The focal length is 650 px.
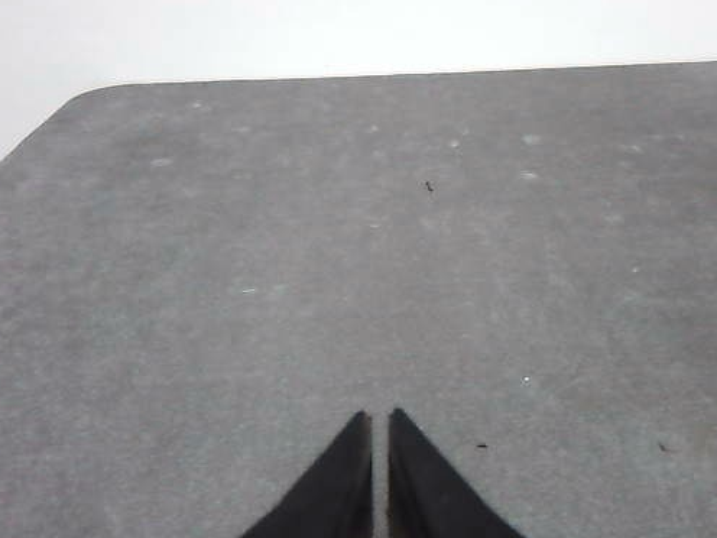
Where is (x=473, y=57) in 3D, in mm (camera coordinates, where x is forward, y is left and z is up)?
(691, -121, 224)

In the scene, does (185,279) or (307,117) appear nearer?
(185,279)

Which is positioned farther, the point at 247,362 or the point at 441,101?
the point at 441,101

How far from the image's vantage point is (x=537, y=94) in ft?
2.067

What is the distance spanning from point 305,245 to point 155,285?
92 mm

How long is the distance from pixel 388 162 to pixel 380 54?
0.741 ft

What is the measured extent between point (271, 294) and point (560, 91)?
1.338 ft

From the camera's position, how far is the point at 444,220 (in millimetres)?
432

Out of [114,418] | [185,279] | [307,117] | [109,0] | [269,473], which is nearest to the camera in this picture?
[269,473]

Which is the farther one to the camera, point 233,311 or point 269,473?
point 233,311

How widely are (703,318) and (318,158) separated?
307mm

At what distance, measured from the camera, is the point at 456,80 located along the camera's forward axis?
2.229ft

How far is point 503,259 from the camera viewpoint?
38.7cm

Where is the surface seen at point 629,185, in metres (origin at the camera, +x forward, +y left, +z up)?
(0.461, -0.192, 0.059)

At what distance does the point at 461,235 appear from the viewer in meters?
0.414

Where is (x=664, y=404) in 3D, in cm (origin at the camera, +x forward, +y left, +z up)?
(28.3, -13.4, -5.9)

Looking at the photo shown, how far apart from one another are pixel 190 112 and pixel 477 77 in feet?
0.965

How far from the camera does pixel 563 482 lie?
0.251 m

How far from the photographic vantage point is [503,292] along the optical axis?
0.360 metres

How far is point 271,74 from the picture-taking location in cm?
69.8

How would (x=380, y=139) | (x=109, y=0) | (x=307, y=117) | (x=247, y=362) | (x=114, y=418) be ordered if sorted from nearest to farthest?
(x=114, y=418)
(x=247, y=362)
(x=380, y=139)
(x=307, y=117)
(x=109, y=0)

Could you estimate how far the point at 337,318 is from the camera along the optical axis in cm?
34.6

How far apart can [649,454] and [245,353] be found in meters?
0.187
